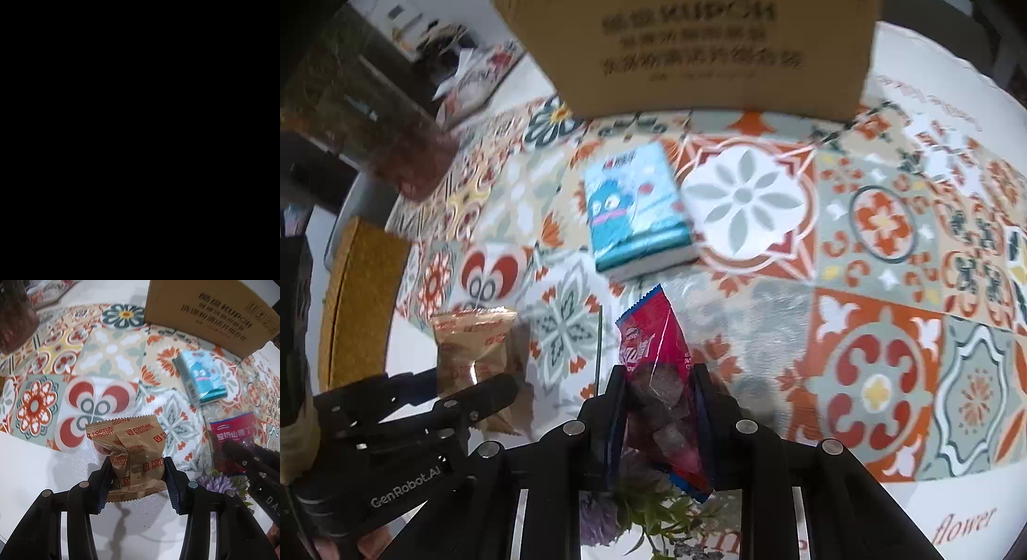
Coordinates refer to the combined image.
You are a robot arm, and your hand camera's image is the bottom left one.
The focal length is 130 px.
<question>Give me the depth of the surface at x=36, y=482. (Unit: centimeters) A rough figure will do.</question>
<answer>Depth: 12 cm.</answer>
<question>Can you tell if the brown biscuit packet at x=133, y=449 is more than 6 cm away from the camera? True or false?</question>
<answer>true</answer>
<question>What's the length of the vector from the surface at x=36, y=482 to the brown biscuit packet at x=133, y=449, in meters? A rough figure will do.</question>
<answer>About 0.15 m.</answer>
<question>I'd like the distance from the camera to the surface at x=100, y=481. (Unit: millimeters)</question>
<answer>79 mm from the camera.</answer>
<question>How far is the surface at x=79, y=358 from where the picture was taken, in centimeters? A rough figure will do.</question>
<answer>Around 16 cm.</answer>
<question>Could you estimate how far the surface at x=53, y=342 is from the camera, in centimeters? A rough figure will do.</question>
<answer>Maybe 16 cm.</answer>
